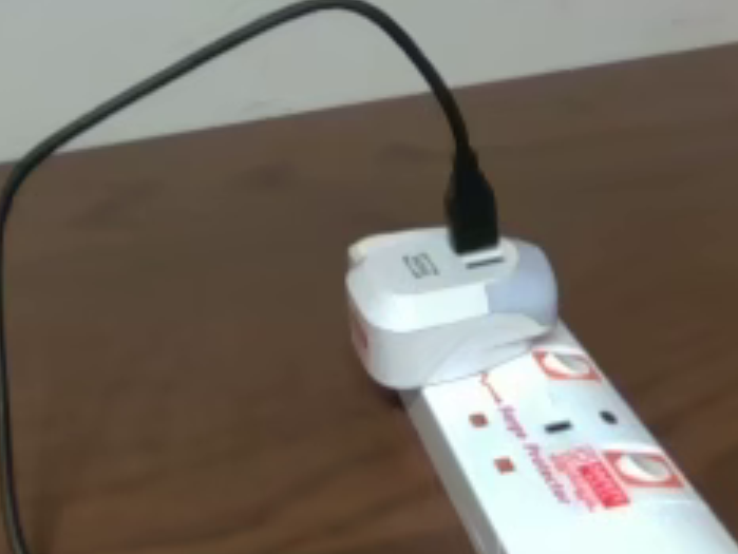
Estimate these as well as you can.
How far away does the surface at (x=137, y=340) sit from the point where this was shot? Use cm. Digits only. 43.0
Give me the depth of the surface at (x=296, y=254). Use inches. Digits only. 19.0
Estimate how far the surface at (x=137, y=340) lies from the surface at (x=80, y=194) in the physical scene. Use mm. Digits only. 157
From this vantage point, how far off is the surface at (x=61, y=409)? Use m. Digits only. 0.392
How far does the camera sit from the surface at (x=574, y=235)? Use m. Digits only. 0.486
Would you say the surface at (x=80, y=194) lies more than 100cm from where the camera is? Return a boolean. False
